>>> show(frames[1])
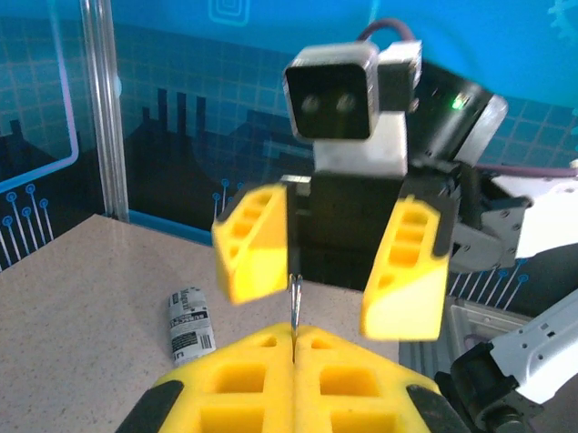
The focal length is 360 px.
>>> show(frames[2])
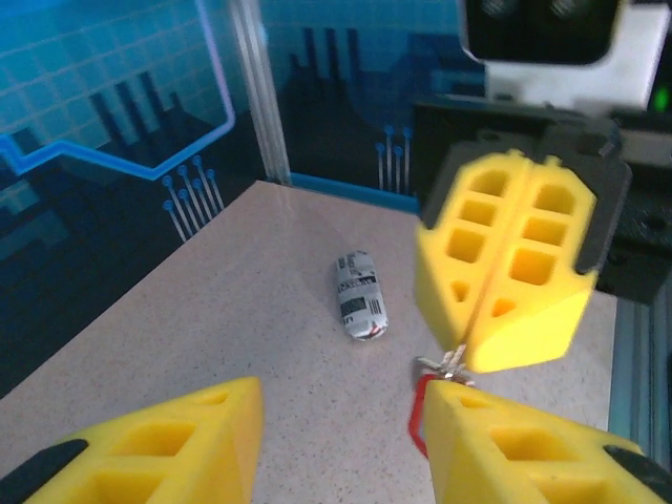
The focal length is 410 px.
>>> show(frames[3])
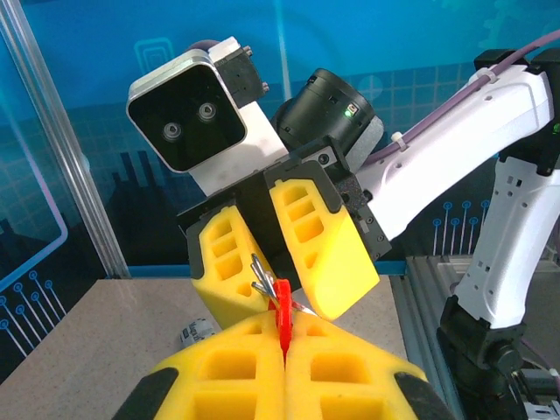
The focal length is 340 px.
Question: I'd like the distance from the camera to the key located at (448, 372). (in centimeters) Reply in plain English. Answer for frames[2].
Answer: The scene depth at the key located at (448, 372) is 11.3 cm.

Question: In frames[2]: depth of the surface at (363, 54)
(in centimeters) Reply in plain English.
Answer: The surface at (363, 54) has a depth from the camera of 68.5 cm.

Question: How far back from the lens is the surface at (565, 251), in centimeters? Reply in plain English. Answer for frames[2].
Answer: The surface at (565, 251) lies at roughly 10.9 cm from the camera.

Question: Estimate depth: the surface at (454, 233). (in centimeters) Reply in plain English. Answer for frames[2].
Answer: Seen from the camera, the surface at (454, 233) lies at a depth of 12.2 cm.

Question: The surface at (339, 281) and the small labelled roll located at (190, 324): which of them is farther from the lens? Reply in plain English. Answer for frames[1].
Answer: Out of the surface at (339, 281) and the small labelled roll located at (190, 324), the one further from the camera is the small labelled roll located at (190, 324).

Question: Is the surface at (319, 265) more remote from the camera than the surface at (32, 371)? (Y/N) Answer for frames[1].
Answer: N.

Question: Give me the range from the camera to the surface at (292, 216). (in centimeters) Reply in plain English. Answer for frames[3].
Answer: Measured from the camera, the surface at (292, 216) is 13.3 cm away.

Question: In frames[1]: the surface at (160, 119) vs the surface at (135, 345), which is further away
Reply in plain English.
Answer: As for the surface at (160, 119) and the surface at (135, 345), the farther away is the surface at (160, 119).

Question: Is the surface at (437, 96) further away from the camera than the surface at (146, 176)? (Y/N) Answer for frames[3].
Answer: N.

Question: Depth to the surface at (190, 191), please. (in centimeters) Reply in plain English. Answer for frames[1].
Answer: Relative to the camera, the surface at (190, 191) sits at a depth of 80.1 cm.

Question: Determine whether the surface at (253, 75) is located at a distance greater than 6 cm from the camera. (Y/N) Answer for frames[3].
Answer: Y.

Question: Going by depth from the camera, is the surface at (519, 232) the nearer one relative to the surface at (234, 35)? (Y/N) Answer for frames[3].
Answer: Y.

